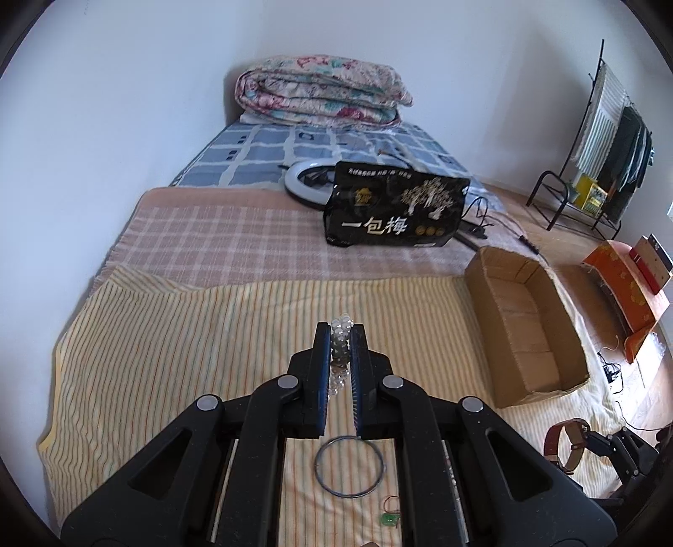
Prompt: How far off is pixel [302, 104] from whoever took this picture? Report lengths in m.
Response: It's about 0.898 meters away.

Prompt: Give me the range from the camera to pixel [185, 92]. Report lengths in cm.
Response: The depth is 49.6 centimeters.

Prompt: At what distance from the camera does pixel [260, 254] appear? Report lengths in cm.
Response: 38.4 centimeters from the camera.

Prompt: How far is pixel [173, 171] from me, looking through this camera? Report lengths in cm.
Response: It's about 55.8 centimeters away.

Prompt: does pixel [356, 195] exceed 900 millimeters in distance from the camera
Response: no

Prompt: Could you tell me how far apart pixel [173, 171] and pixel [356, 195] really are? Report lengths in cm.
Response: The distance is about 52.2 centimeters.

